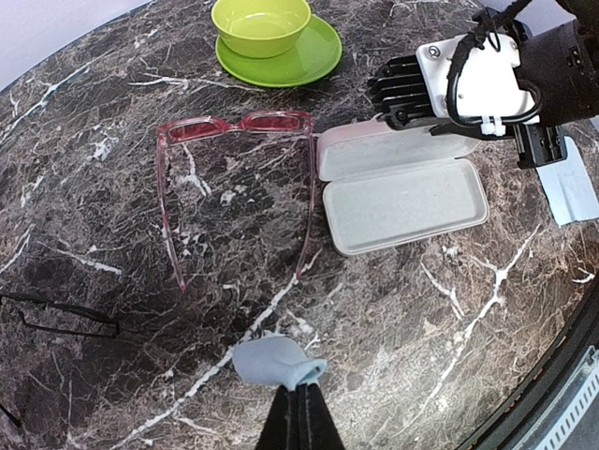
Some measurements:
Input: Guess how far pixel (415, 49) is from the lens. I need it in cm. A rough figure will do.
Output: About 38 cm
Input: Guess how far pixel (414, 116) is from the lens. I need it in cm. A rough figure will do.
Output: About 14 cm
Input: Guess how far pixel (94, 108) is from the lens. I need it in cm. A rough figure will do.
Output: About 32 cm
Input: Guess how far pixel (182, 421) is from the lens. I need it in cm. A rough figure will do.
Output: About 23 cm
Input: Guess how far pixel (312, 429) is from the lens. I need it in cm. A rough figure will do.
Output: About 7 cm
